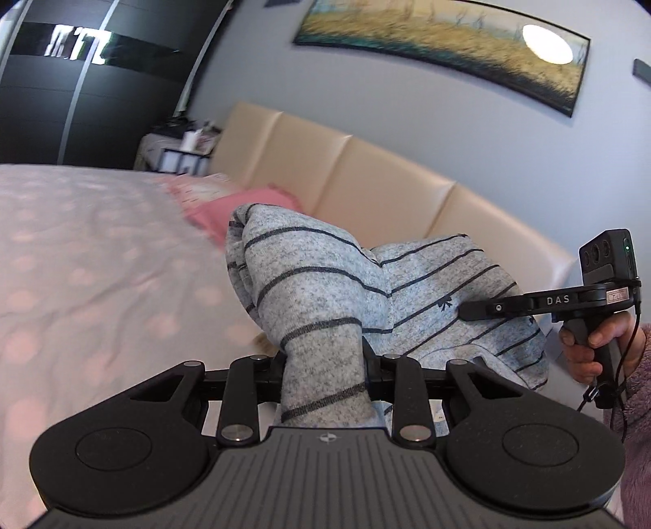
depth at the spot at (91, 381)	36.1 centimeters.
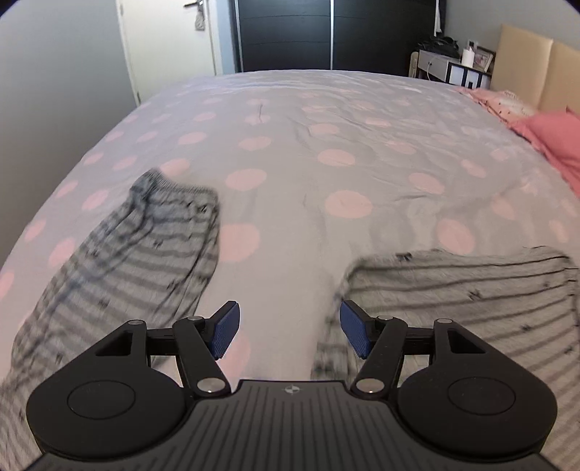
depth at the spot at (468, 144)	59.2 centimeters.
